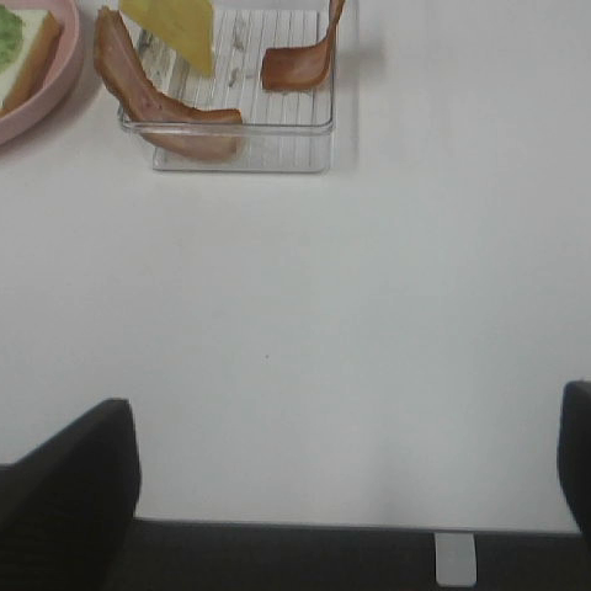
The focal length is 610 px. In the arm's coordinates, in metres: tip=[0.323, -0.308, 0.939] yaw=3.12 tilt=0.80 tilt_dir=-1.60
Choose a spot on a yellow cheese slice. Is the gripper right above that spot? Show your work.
Yellow cheese slice: at (182, 24)
Spot straight below the gripper: (326, 508)
Offset right in the image ~ -0.105 m
Offset up in the image ~ 0.325 m
Image right, in the arm's axes = (cos(yaw), sin(yaw)) = (cos(3.12), sin(3.12)) = (-1.000, 0.022)
Image up, in the arm's axes = (-sin(yaw), cos(yaw)) = (-0.022, -1.000)
Move = offset right * image right + offset up * image up = -0.105 * (-1.000, 0.022) + 0.325 * (-0.022, -1.000) = (0.098, -0.327) m
New position = tip + move = (0.323, -0.308) + (0.098, -0.327) = (0.421, -0.635) m
Length of the move = sqrt(0.098**2 + (-0.327)**2) = 0.341 m
Lined up (within 0.02 m)? 0.341 >= 0.02, so no
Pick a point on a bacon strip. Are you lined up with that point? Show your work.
Bacon strip: at (116, 62)
Spot straight below the gripper: (326, 508)
Offset right in the image ~ -0.125 m
Offset up in the image ~ 0.242 m
Image right, in the arm's axes = (cos(yaw), sin(yaw)) = (cos(3.12), sin(3.12)) = (-1.000, 0.022)
Image up, in the arm's axes = (-sin(yaw), cos(yaw)) = (-0.022, -1.000)
Move = offset right * image right + offset up * image up = -0.125 * (-1.000, 0.022) + 0.242 * (-0.022, -1.000) = (0.120, -0.245) m
New position = tip + move = (0.323, -0.308) + (0.120, -0.245) = (0.443, -0.553) m
Length of the move = sqrt(0.120**2 + (-0.245)**2) = 0.273 m
Lined up (within 0.02 m)? 0.273 >= 0.02, so no
